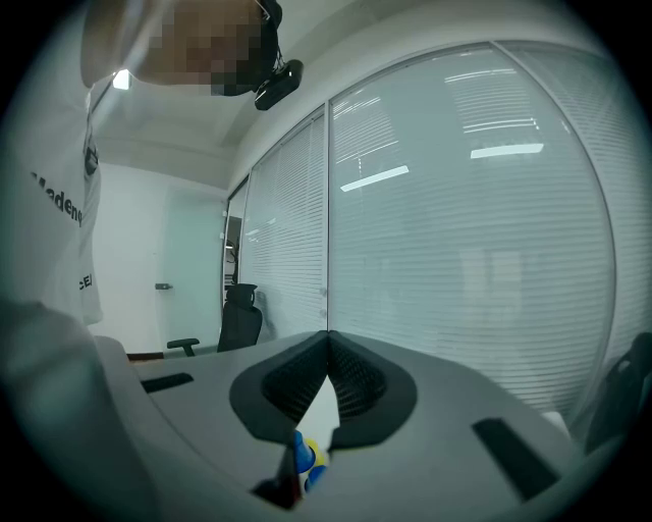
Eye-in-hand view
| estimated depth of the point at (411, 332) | 17.3 inches |
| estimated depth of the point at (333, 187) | 27.6 inches |
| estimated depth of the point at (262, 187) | 48.6 inches |
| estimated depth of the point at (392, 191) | 20.2 inches |
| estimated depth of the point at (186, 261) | 64.1 inches |
